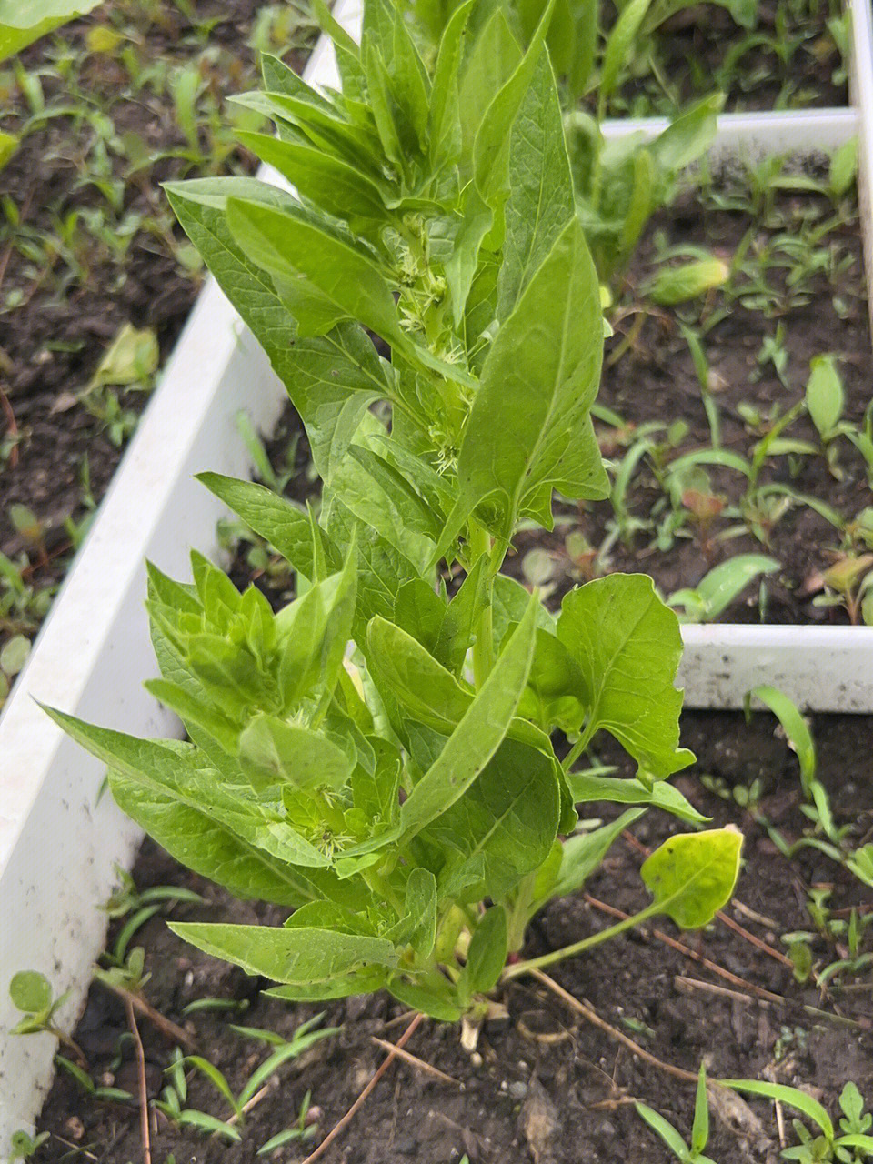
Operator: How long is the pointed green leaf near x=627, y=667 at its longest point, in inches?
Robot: 2.5 in.
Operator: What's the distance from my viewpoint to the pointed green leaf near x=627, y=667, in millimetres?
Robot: 564 mm.
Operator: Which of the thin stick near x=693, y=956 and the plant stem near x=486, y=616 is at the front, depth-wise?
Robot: The plant stem.
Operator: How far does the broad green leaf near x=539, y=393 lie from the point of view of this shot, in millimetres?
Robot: 470 mm.
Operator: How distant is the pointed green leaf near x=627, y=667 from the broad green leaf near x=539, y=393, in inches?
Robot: 4.9 in.
